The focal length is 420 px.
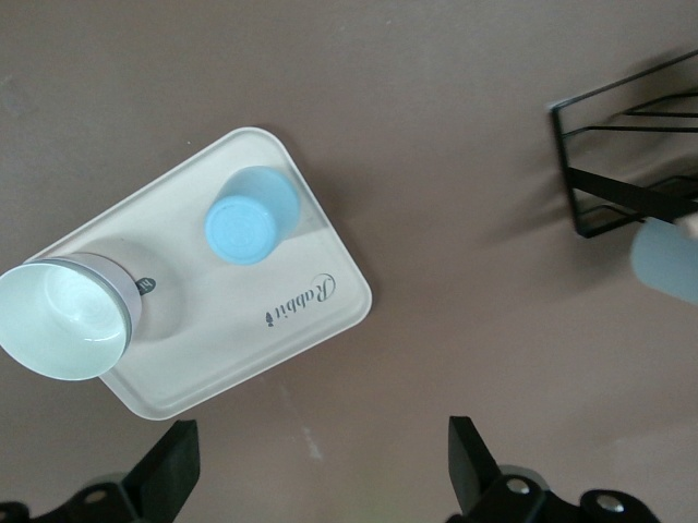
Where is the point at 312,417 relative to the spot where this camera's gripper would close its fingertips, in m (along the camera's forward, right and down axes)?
(0.328, -0.036, 0.115)

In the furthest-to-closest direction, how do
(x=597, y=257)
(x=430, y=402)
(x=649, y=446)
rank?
(x=649, y=446) → (x=430, y=402) → (x=597, y=257)

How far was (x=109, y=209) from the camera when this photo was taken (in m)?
0.40

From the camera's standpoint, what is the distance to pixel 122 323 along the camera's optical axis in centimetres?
37.4

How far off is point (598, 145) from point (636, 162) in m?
0.04

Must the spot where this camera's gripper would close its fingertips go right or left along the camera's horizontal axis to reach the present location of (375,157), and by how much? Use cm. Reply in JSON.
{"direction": "right", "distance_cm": 3.2}

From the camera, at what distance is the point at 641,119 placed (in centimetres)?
37.7

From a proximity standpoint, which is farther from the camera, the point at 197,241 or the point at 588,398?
the point at 588,398

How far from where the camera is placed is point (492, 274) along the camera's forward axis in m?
0.43

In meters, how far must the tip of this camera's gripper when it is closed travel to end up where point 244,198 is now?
0.20

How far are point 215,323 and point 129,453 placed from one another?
0.717ft

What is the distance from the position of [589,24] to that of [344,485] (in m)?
0.55

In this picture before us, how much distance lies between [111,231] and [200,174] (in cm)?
10.6

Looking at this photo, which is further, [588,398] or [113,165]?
[588,398]

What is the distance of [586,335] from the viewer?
46.0cm

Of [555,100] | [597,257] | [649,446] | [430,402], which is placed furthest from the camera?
[649,446]

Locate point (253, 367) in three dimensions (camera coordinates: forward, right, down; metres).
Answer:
(0.463, -0.108, 0.111)

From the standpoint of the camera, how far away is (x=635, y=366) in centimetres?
47.7

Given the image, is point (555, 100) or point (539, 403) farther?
point (539, 403)

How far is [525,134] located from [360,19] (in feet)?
0.58

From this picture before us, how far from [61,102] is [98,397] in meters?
0.31

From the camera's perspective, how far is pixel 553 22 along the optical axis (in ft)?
1.15

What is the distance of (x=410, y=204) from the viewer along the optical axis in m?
0.40

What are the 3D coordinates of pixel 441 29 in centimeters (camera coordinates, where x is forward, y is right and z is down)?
(35.0, 7.4, -19.7)

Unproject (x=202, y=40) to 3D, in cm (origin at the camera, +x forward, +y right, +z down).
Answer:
(34.8, -12.5, -18.8)

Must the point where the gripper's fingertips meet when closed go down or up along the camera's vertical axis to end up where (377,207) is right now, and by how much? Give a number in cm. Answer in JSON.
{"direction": "up", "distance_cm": 11.8}

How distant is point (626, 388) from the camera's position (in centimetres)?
48.7
